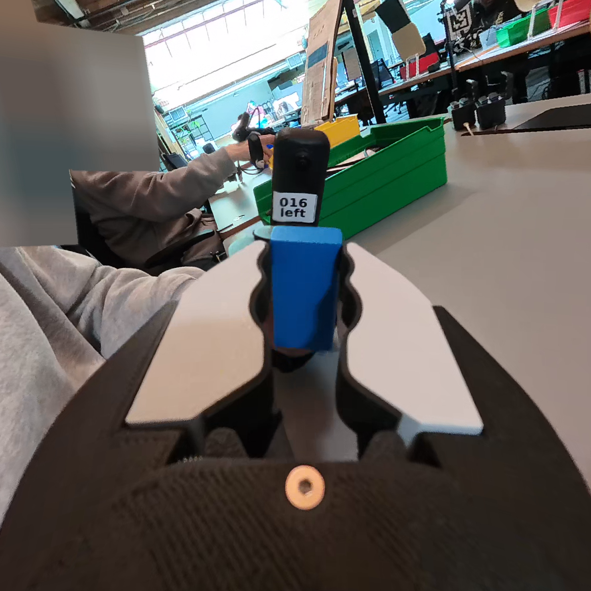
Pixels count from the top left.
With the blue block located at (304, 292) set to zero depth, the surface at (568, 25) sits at 127.1 cm.
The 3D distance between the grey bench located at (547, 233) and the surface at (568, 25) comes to 201.1 cm.
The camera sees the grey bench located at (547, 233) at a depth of 30.9 cm.
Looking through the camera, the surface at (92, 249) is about 107.5 cm away.
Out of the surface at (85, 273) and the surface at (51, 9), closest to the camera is the surface at (85, 273).
